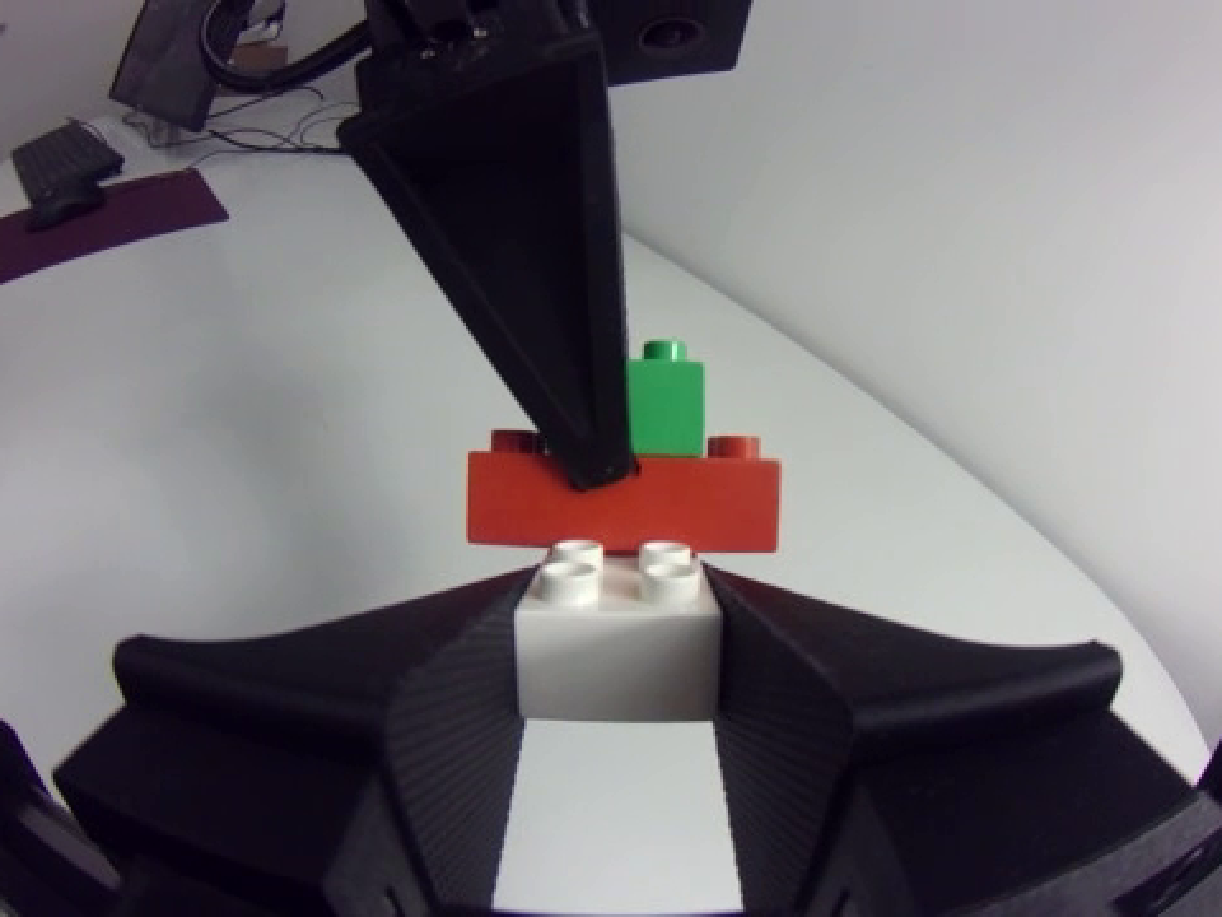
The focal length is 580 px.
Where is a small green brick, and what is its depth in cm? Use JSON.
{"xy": [663, 378], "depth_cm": 11.1}
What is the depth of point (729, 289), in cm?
77.0
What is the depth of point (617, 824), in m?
0.220
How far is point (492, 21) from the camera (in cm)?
7.9
